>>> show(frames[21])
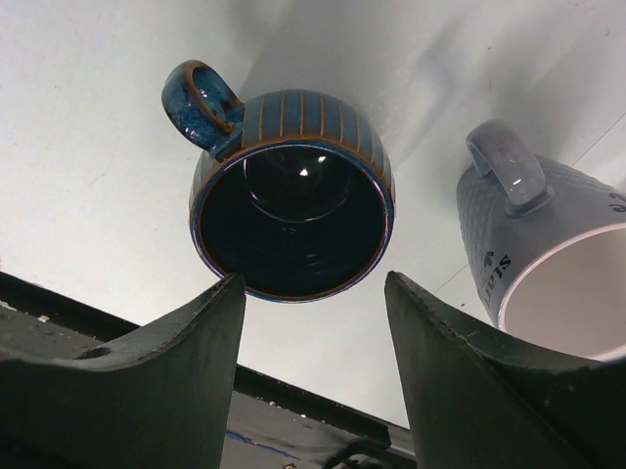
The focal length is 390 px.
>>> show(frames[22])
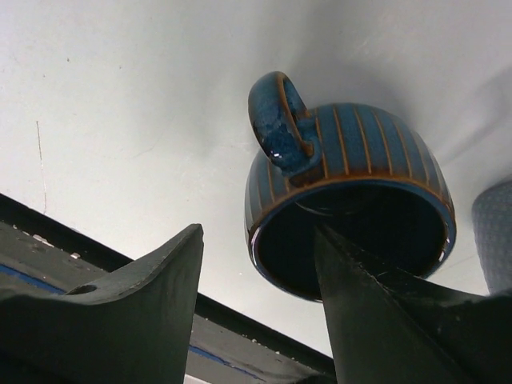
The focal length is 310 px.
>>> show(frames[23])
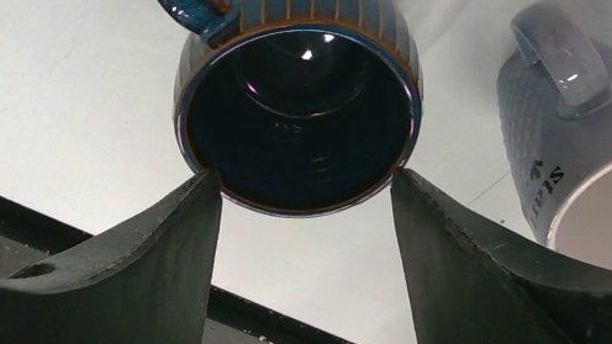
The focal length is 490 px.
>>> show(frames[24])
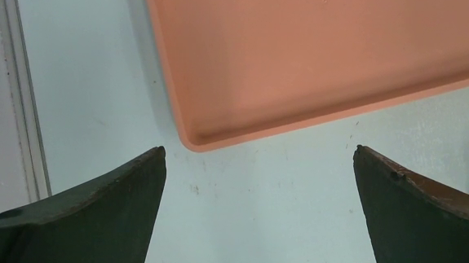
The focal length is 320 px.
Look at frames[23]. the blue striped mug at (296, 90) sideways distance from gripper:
0.2 centimeters left
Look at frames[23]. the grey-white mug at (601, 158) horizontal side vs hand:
right
